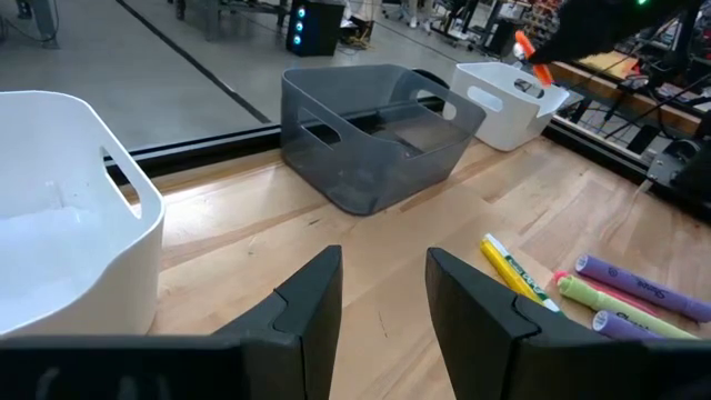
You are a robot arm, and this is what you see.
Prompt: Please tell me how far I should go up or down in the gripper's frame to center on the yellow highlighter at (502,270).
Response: down: 105 mm

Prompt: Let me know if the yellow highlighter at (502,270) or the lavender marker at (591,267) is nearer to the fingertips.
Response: the yellow highlighter

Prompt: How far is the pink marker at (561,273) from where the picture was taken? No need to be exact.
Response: 330 mm

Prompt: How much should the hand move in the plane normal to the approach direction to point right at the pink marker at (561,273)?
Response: right: 177 mm and down: 119 mm

